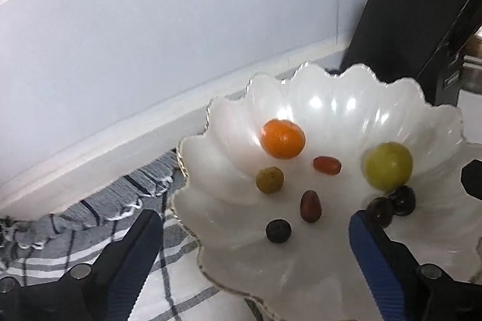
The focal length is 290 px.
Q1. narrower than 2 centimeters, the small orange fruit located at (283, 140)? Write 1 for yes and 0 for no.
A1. 0

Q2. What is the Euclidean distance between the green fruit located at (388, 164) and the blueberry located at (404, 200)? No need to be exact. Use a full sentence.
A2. The actual distance between the green fruit located at (388, 164) and the blueberry located at (404, 200) is close to 4 centimeters.

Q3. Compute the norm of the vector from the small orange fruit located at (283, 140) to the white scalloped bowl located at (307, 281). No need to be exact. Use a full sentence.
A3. The actual distance between the small orange fruit located at (283, 140) and the white scalloped bowl located at (307, 281) is close to 14 centimeters.

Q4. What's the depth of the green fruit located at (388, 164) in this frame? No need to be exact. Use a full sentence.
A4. Measured from the camera, the green fruit located at (388, 164) is 25 centimeters away.

